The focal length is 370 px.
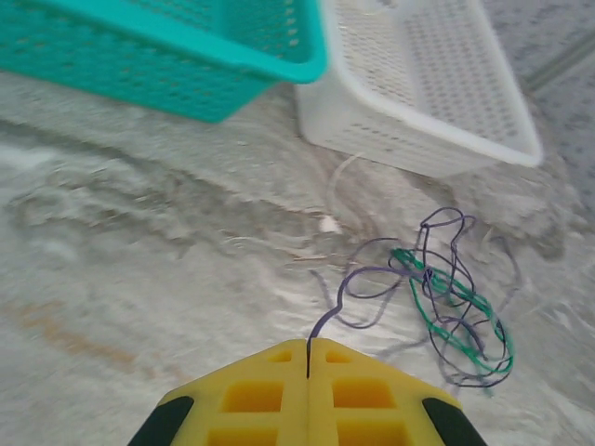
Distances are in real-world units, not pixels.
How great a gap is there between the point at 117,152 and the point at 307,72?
14.0 centimetres

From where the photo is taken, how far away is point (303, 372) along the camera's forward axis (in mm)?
73

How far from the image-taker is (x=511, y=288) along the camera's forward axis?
0.43m

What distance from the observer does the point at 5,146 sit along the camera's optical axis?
0.22 m

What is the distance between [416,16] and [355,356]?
0.56 metres

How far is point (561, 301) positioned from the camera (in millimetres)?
479

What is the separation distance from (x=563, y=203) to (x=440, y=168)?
0.37m

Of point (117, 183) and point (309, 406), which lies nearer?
point (309, 406)

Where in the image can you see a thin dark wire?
[345,282]

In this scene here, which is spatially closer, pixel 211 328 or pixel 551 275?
pixel 211 328

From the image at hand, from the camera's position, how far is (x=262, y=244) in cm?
28.0

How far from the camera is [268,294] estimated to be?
0.27 m

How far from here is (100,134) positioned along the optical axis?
249 millimetres

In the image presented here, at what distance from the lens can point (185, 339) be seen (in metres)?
0.23

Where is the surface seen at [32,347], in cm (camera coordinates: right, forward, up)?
(-13.9, 18.6, -6.4)

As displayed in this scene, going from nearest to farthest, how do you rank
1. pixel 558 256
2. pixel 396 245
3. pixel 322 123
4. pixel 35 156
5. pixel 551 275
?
1. pixel 35 156
2. pixel 322 123
3. pixel 396 245
4. pixel 551 275
5. pixel 558 256

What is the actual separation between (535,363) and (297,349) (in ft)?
1.39

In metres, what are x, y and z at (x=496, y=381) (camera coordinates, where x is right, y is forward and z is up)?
(0.191, 0.354, -0.155)
